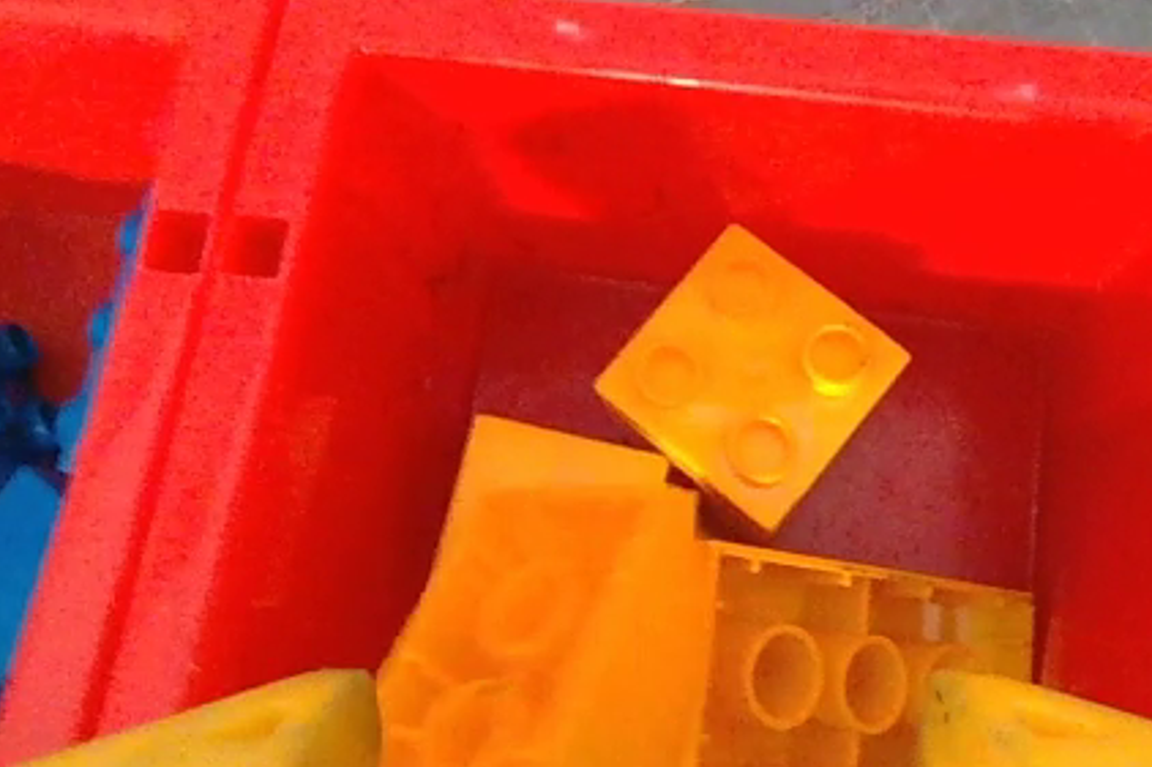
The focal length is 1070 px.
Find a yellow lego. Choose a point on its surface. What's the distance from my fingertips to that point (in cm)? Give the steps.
Where the fingertips would meet: at (654, 722), depth ≈ 9.3 cm
Yellow lego: at (752, 378), depth ≈ 14.6 cm
Forward = object depth − fingertip depth = 14.6 − 9.3 = 5.3 cm
Right of the fingertips ≈ 1.4 cm
Down from the fingertips ≈ -2.7 cm
Total distance = √(forward² + right² + down²) = √(5.3² + 1.4² + (-2.7)²) = 6.1 cm
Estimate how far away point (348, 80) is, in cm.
12.2
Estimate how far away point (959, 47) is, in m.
0.12
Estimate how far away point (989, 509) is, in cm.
17.7
